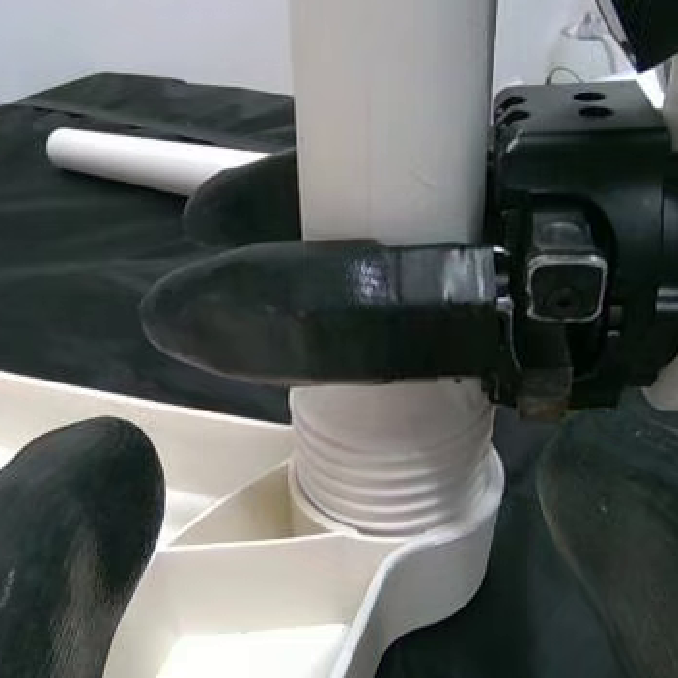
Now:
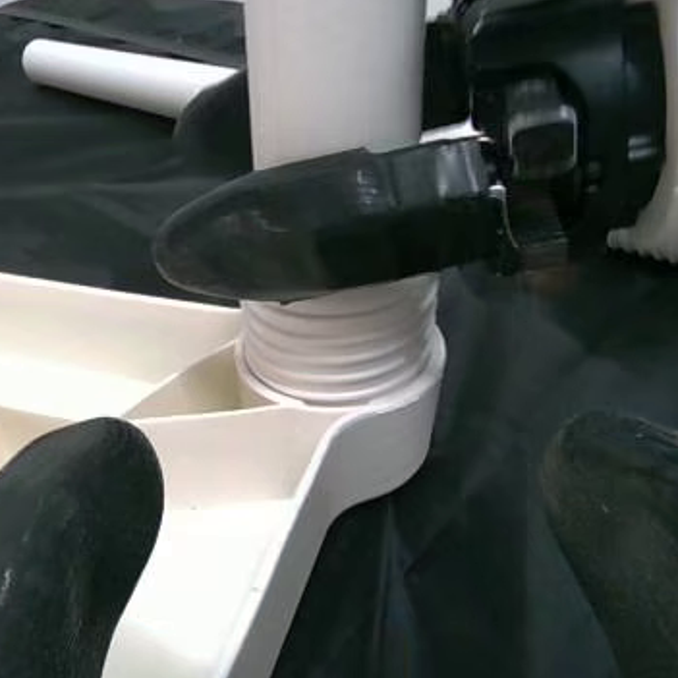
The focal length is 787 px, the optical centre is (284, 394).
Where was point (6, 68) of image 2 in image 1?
[32, 154]
